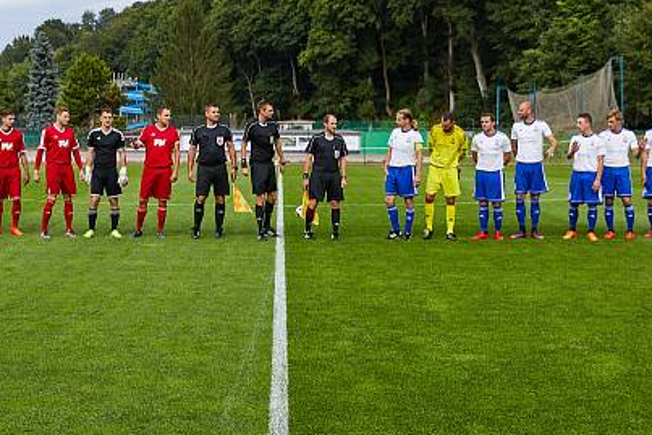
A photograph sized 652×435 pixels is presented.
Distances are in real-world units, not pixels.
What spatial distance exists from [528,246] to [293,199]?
10.6 meters

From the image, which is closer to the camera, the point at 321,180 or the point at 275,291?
the point at 275,291

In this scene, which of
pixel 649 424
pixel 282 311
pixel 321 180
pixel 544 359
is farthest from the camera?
pixel 321 180

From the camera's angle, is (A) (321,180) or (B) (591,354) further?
(A) (321,180)

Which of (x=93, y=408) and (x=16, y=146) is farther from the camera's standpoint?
(x=16, y=146)

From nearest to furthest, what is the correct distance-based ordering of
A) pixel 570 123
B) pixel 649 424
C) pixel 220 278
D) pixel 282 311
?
pixel 649 424 < pixel 282 311 < pixel 220 278 < pixel 570 123

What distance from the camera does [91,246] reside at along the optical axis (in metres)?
14.7

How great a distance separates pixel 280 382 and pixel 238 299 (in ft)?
11.0

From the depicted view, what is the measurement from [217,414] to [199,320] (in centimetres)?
303

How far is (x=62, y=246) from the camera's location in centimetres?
1475

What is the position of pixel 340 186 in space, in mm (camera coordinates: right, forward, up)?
(215, 16291, 470)

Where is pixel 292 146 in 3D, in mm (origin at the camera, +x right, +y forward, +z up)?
(-1630, 51037, 3405)

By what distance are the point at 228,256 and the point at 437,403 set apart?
24.4 ft

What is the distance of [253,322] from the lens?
9305 mm

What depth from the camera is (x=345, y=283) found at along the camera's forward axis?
11.6 m

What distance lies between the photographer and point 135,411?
21.1 ft

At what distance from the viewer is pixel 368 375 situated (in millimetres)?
7384

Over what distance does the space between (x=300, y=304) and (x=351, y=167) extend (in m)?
33.9

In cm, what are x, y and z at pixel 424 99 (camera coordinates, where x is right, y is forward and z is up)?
(688, 7533, 829)

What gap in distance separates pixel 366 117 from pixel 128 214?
2349 inches

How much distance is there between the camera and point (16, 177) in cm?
1597

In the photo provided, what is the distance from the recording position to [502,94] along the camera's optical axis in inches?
2879

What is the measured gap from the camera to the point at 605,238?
16.4 m
